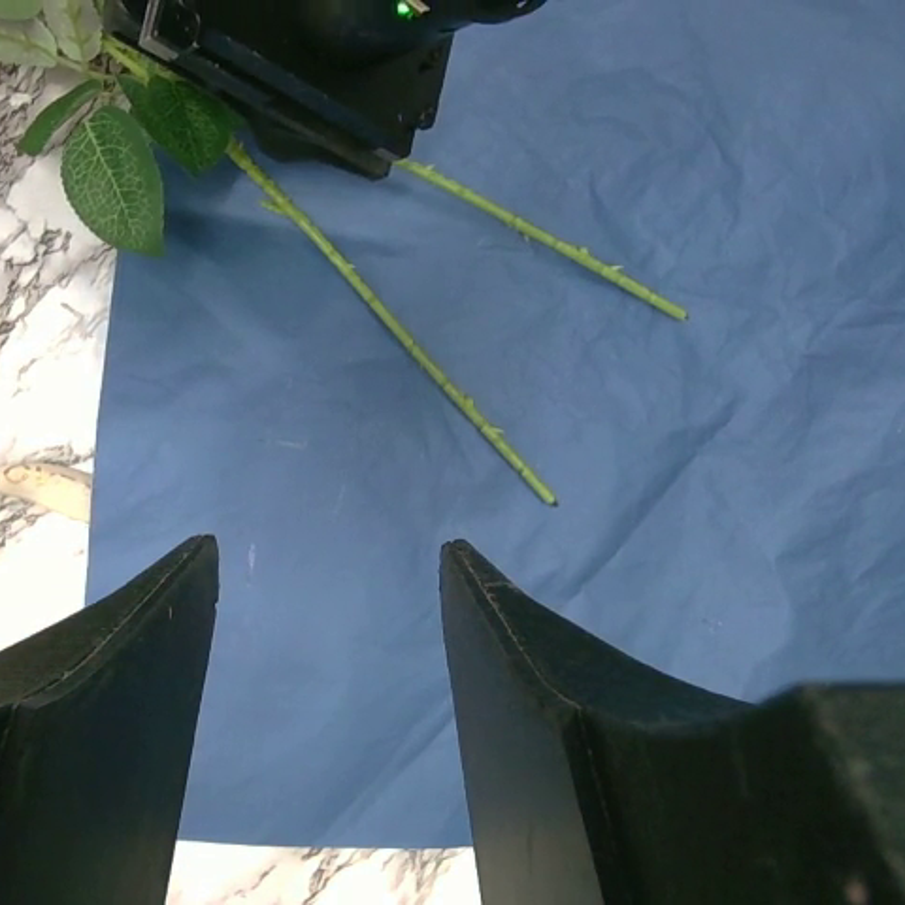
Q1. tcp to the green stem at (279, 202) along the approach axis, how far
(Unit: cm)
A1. 20 centimetres

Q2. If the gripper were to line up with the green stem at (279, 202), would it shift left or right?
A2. left

